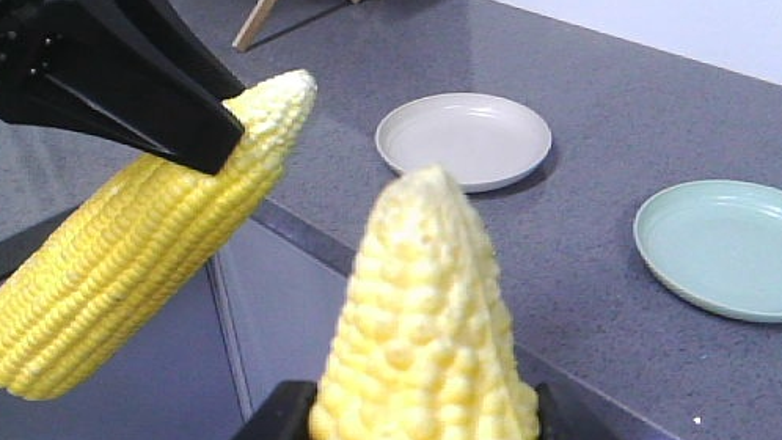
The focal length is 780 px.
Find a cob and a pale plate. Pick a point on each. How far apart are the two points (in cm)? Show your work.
Cob: at (162, 216), depth ≈ 30.2 cm
Pale plate: at (748, 250), depth ≈ 76.6 cm
Difference across the image ≈ 41.3 cm
Depth difference = 76.6 − 30.2 = 46.4 cm
Total distance = √(difference across the image² + depth difference²) = √(41.3² + 46.4²) = 62.1 cm
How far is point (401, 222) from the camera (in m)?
0.111
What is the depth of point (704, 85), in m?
1.053
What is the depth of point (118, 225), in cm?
30.7
